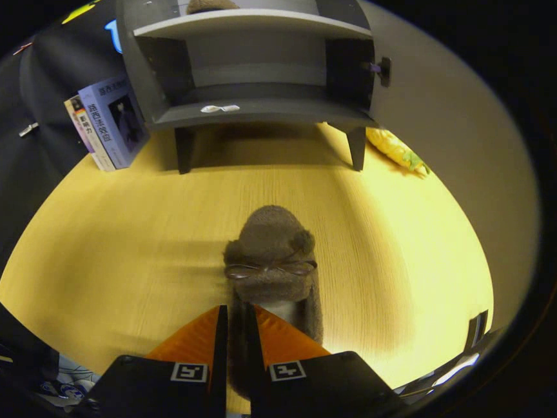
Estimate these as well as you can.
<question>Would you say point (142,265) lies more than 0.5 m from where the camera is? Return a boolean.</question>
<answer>False</answer>
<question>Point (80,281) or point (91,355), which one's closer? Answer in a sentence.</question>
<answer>Point (91,355) sits closer.</answer>
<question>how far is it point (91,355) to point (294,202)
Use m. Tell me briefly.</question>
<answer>About 0.396 m, straight-line.</answer>
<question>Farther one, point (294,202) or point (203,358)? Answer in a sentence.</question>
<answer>Point (294,202) sits farther back.</answer>
